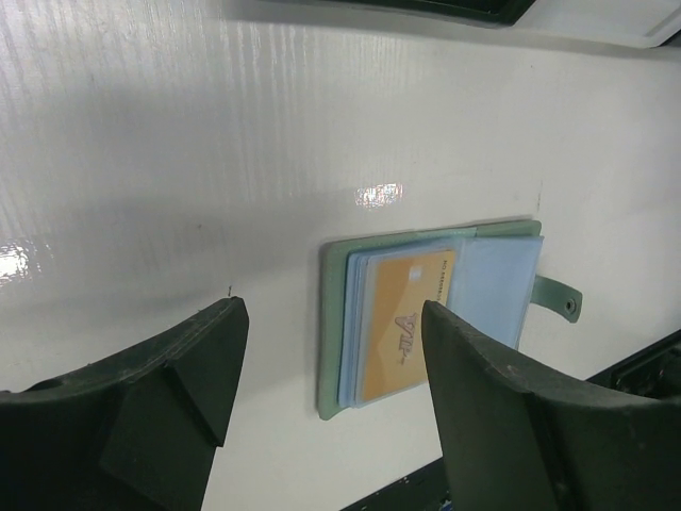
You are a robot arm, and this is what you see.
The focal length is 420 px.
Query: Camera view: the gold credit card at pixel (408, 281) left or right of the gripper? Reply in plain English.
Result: Horizontally, the gold credit card is offset from the gripper to the right.
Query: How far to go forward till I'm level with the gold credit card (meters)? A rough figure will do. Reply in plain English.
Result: For the fingertips to be even with the gold credit card, the arm must advance 0.05 m.
